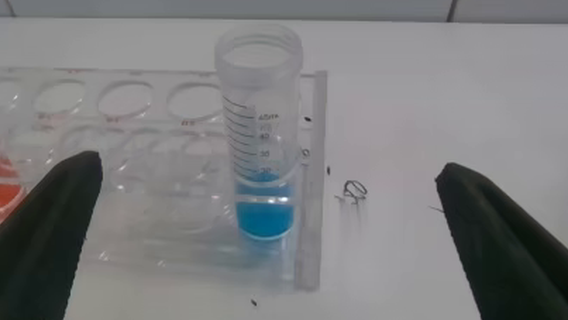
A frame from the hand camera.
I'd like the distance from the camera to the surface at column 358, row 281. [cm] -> Maybe 23.3 cm.
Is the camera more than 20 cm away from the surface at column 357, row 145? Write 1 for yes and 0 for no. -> 1
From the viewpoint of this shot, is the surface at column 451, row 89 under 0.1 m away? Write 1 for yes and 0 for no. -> 0
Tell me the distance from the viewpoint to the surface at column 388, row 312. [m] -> Approximately 0.222 m.
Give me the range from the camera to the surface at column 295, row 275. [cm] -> Approximately 23.3 cm.
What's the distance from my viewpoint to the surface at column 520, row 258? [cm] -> Its depth is about 9.1 cm.
